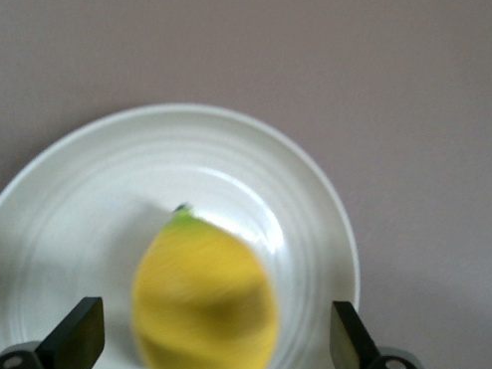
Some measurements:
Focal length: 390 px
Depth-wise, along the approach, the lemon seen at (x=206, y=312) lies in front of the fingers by 11 millimetres.
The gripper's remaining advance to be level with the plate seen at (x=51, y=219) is 25 millimetres.
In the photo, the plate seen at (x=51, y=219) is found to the left of the gripper.
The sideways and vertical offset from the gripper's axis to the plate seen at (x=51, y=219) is 82 millimetres left and 38 millimetres up.
